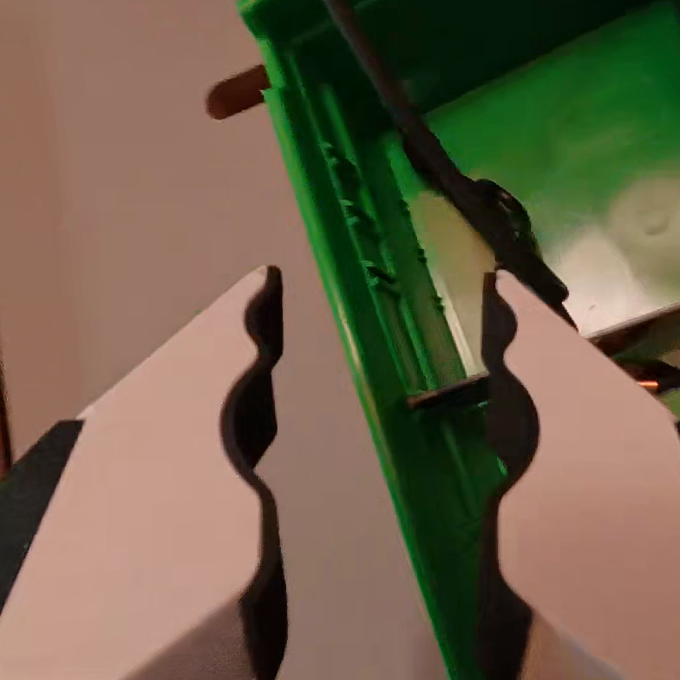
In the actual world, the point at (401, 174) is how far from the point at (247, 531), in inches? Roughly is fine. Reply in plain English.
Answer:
Approximately 10 inches.
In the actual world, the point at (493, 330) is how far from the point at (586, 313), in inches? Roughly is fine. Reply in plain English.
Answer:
Approximately 7 inches.
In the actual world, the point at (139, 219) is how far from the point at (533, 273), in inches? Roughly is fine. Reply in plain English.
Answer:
Approximately 10 inches.
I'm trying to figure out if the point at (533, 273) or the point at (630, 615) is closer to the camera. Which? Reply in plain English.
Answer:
The point at (630, 615), it seems.
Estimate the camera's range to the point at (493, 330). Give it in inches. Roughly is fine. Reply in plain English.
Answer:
Around 5 inches.
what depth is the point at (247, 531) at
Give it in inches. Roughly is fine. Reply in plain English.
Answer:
Maybe 3 inches.
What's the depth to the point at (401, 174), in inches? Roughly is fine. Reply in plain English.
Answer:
12 inches, roughly.
